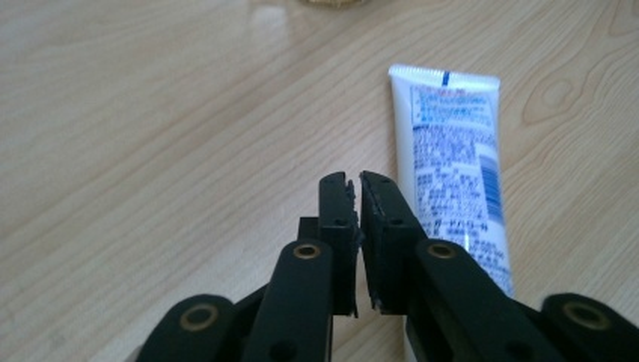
The tube at (452, 165) — depth? Tell me briefly.
Roughly 13.8 centimetres from the viewpoint.
depth of pixel (510, 83)
Tell me briefly.
19.2 centimetres, roughly.
Work out how far pixel (217, 68) is from the camera's viewpoint. Tell me briefly.
Depth: 19.7 centimetres.
Are the camera and pixel (305, 38) more than 40 centimetres apart?
Nope
What's the z-distance of pixel (466, 23) from the camera? Answer in a sentence.
It's roughly 21.1 centimetres from the lens.
Let me know the depth of pixel (70, 183). Tell me briefly.
Somewhere near 16.8 centimetres.
